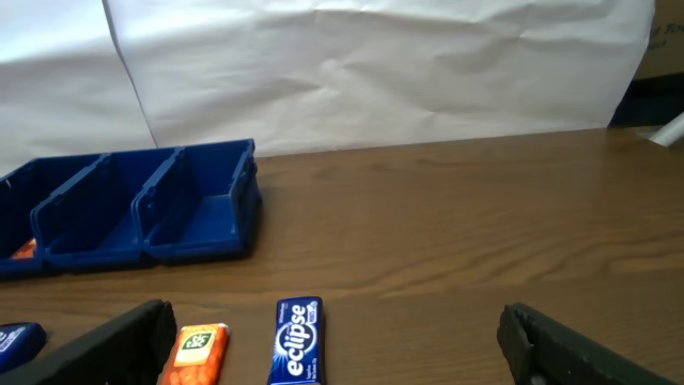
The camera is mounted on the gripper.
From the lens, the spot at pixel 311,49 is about 51.5 cm away.
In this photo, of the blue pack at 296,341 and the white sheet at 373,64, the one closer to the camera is the blue pack.
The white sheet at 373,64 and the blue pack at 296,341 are 41.8 cm apart.
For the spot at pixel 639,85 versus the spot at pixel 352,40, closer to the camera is the spot at pixel 352,40.
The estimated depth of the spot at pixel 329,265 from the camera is 36.4 cm.
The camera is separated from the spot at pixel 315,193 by 49.5 cm.
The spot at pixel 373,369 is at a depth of 26.2 cm.
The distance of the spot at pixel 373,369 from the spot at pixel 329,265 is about 12.3 cm.
